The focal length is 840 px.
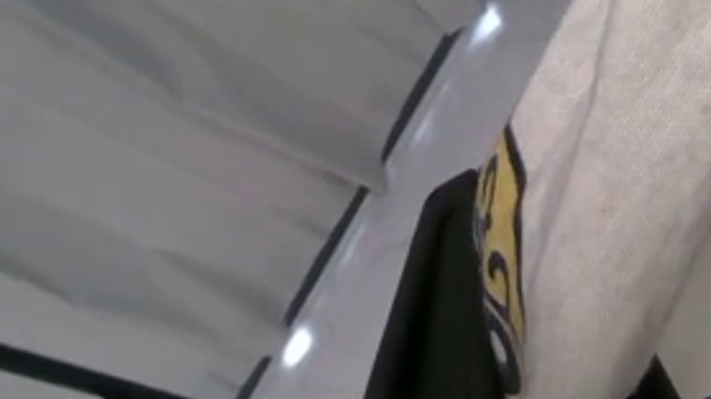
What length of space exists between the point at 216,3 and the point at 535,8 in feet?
2.045

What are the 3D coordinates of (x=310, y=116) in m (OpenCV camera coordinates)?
(-0.083, -0.162, 1.660)

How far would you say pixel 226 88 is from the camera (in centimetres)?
156.1

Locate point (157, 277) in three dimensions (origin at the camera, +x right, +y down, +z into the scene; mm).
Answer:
(-365, 148, 1584)

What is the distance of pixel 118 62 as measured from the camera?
56.25 inches

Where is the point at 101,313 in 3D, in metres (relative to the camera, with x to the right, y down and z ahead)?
(-0.455, 0.208, 1.535)

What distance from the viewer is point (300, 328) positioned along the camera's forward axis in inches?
68.94

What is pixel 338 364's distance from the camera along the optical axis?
5.390ft

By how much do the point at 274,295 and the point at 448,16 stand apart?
0.677 meters

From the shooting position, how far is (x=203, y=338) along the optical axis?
5.463 ft

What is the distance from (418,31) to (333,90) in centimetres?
22.2

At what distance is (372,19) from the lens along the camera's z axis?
5.504ft

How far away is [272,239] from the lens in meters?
1.705

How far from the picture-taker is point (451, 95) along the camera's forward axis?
67.79 inches

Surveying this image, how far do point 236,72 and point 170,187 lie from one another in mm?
244

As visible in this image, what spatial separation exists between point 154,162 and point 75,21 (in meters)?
0.277

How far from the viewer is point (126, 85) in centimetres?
145.3
